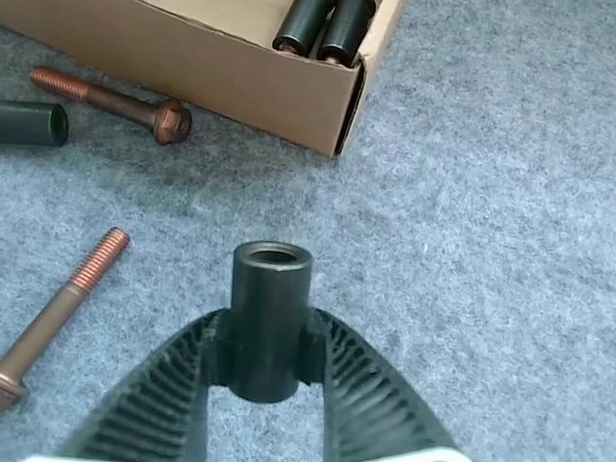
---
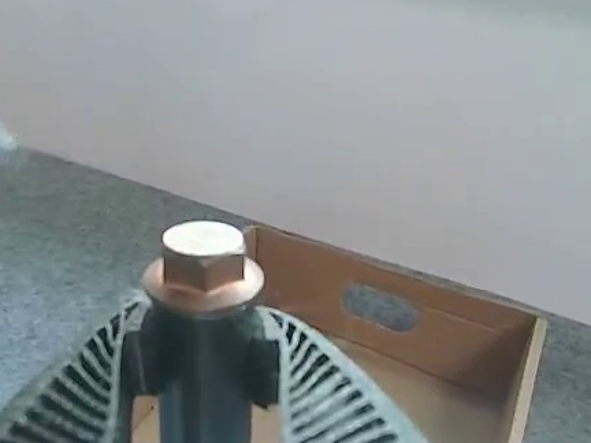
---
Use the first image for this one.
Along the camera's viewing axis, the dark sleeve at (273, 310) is 11 cm out.
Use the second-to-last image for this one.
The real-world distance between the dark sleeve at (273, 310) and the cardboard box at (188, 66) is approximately 13 cm.
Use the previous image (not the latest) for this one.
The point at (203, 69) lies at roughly 19 cm from the camera.
